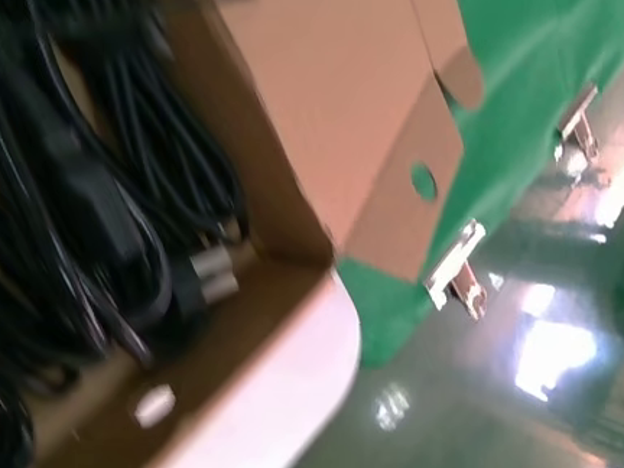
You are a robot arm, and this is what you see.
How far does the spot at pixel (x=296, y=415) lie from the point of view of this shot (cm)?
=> 32.0 centimetres
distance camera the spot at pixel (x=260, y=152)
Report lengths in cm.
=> 23.5 centimetres
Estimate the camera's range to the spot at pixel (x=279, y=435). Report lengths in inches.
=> 12.3 inches
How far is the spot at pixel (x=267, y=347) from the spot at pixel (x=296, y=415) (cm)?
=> 10.6 centimetres
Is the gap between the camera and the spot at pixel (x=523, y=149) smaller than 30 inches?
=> yes
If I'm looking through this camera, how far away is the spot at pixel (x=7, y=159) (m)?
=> 0.152 metres
